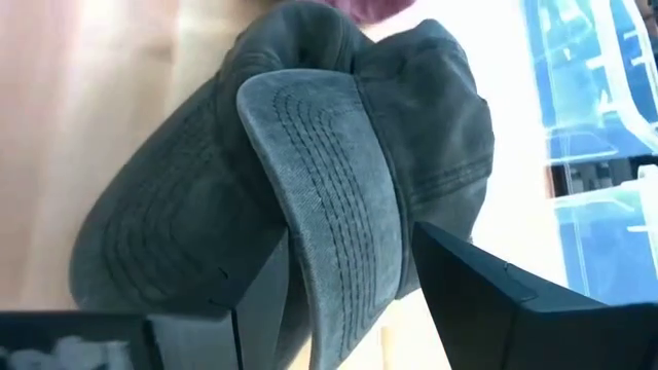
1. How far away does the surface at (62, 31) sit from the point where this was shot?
15.9 centimeters
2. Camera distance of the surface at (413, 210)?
13.3 centimeters
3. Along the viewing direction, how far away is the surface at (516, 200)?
44.5 centimeters
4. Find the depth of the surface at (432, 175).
13.5 centimeters
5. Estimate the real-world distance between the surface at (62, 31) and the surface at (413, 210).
18.5 centimeters
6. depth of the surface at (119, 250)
12.3 centimeters
